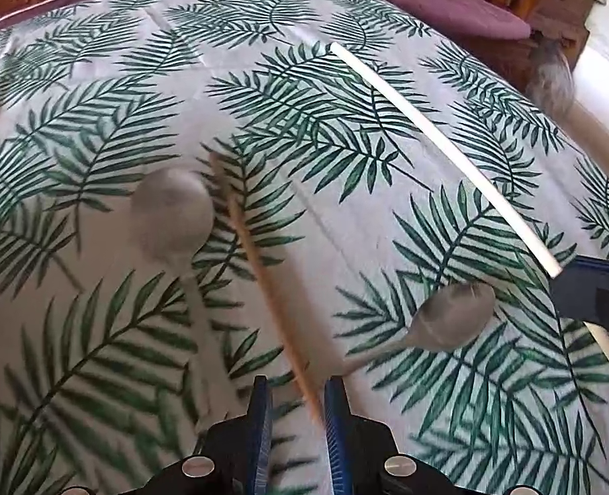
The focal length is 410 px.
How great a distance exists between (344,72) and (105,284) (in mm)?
258

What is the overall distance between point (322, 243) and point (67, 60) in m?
0.326

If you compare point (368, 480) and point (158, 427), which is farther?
point (158, 427)

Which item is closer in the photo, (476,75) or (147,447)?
(147,447)

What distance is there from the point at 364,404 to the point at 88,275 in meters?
0.144

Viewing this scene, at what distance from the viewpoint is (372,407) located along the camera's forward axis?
0.158m

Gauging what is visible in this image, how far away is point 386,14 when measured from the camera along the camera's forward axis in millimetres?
452

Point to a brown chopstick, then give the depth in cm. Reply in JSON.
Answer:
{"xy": [261, 280], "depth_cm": 19.1}

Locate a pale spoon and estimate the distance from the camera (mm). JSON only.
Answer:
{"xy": [170, 218], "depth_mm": 197}

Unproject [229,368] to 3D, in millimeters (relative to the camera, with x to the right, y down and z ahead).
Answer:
(-31, 50, 162)

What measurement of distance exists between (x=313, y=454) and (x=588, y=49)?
1.840 metres

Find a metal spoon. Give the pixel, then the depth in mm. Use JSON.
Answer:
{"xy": [455, 306], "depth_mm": 171}

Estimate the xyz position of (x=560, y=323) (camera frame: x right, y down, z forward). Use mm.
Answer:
(143, 39, 193)

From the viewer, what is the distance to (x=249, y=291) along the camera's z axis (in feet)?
0.610

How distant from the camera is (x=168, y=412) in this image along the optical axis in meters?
0.147

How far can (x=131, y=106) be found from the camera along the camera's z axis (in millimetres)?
271

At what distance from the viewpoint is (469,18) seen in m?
0.825

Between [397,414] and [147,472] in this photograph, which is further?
[397,414]

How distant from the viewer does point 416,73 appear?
1.132ft

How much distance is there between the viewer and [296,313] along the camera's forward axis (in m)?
0.182
